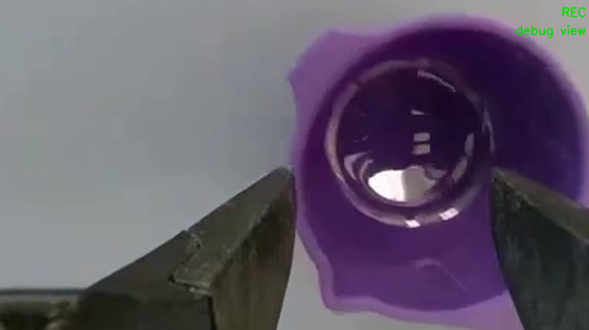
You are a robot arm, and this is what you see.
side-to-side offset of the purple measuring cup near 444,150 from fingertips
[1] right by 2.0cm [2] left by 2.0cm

1

